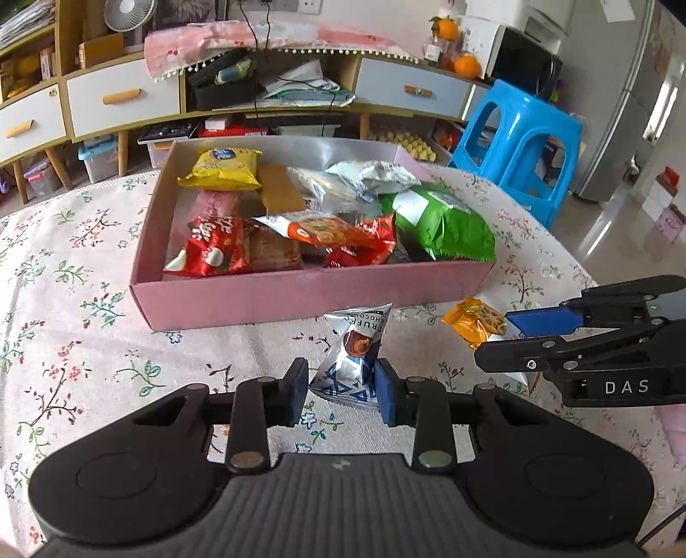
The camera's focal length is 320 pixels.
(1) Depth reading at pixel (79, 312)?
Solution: About 0.172 m from the camera.
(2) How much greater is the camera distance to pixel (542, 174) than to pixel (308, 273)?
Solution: Depth difference is 1.129 m.
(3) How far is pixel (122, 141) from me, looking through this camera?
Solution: About 0.742 m.
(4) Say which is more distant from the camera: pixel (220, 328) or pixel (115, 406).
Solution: Pixel (220, 328) is deeper.
